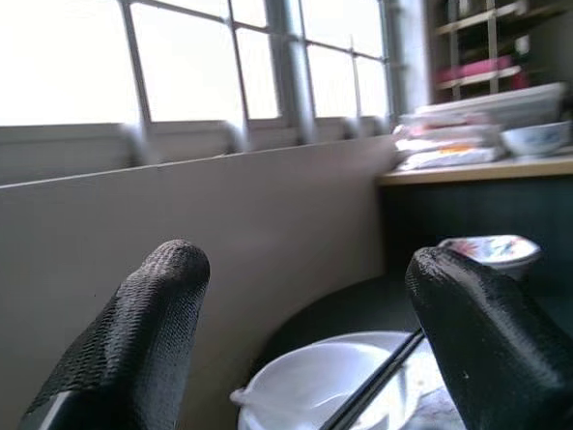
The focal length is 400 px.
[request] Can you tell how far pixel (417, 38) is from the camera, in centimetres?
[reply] 118.5 centimetres.
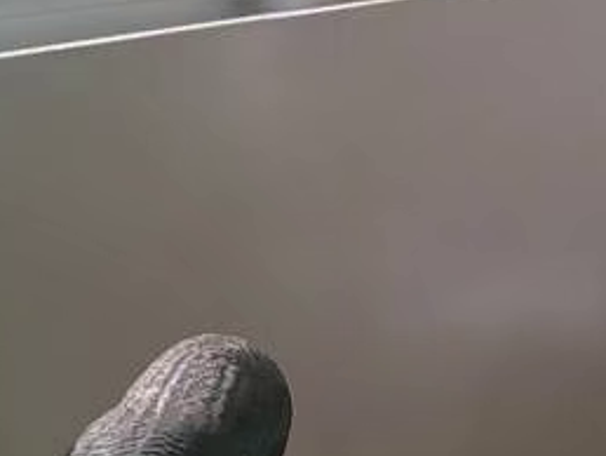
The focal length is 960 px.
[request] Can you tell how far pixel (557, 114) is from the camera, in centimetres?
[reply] 40.3 centimetres.
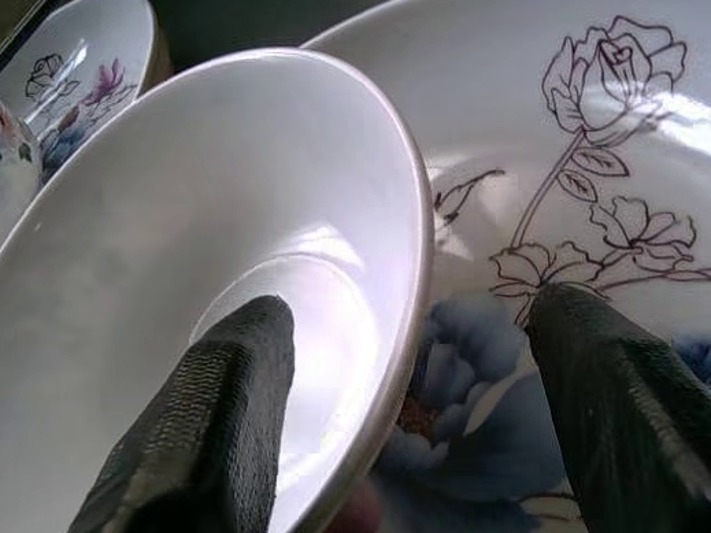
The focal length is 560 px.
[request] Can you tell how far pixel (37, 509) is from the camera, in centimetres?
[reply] 13.8 centimetres.
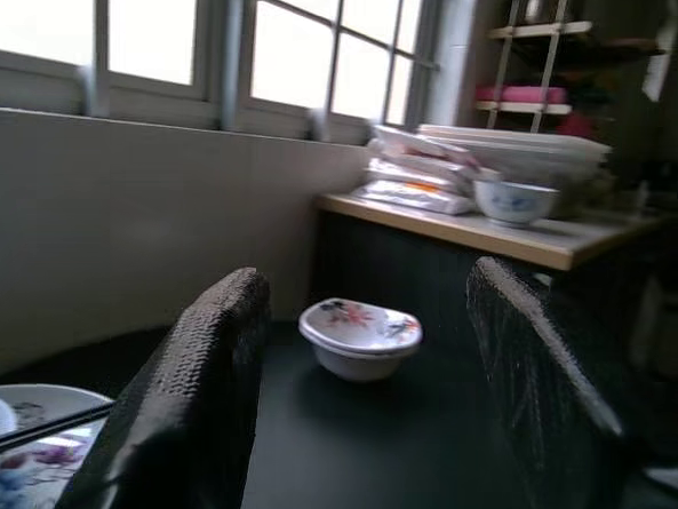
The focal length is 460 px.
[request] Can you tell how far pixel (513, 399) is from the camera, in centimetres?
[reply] 7.8 centimetres.
